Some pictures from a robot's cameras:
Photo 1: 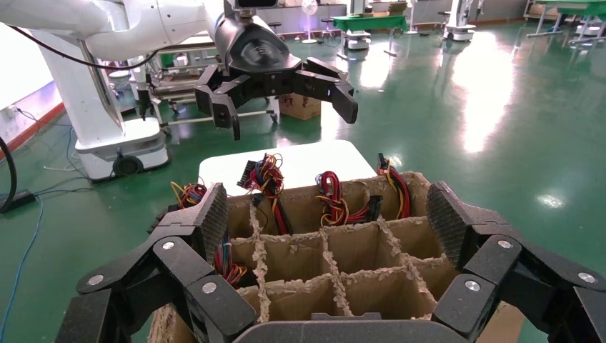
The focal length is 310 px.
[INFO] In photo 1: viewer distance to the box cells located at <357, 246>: 1.6 ft
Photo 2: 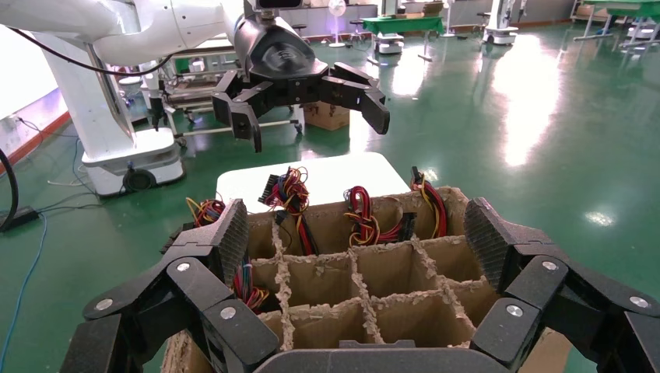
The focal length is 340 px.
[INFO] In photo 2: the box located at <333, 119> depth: 11.2 ft
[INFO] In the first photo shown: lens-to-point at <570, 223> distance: 6.6 ft
